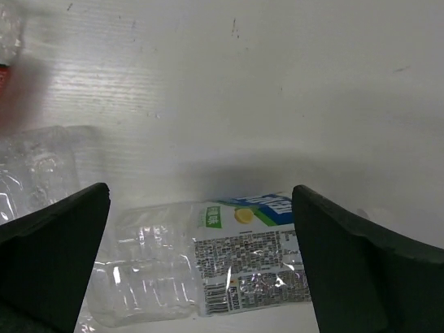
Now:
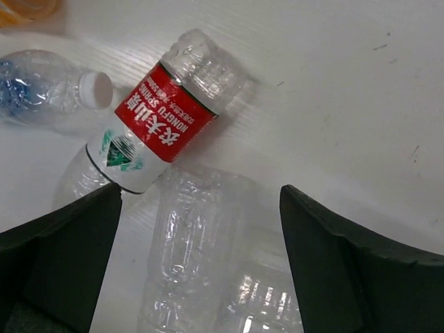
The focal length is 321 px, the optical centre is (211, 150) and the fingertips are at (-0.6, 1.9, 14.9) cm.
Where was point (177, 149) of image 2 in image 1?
out of view
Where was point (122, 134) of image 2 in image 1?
out of view
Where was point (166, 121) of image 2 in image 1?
out of view
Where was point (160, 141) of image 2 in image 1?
out of view
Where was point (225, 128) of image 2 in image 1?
[34, 80]
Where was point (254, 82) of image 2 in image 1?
[41, 16]
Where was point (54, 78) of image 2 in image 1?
out of view
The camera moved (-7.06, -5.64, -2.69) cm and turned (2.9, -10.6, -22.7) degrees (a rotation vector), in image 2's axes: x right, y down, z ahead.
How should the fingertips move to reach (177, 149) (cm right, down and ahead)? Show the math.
Same point in image 1: out of view, so can't triangulate
Depth by eye ≈ 24.6 cm
Right of the camera = (x − centre x) × depth ÷ focal length = (177 − 211) × 24.6 ÷ 321 = -2.6 cm
Down from the camera = (y − centre y) × depth ÷ focal length = (149 − 150) × 24.6 ÷ 321 = -0.1 cm
From the fingertips = (right, down, depth) − fingertips = (-2.6, -0.1, 24.6) − (-0.6, 1.9, 14.9) = (-2.0, -2.0, 9.7) cm
Between the fingers? no
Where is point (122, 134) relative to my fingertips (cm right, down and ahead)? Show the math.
Same point in image 1: out of view, so can't triangulate
Depth by eye ≈ 23.5 cm
Right of the camera = (x − centre x) × depth ÷ focal length = (122 − 211) × 23.5 ÷ 321 = -6.5 cm
Down from the camera = (y − centre y) × depth ÷ focal length = (134 − 150) × 23.5 ÷ 321 = -1.2 cm
From the fingertips = (right, down, depth) − fingertips = (-6.5, -1.2, 23.5) − (-0.6, 1.9, 14.9) = (-5.9, -3.1, 8.6) cm
Between the fingers? no
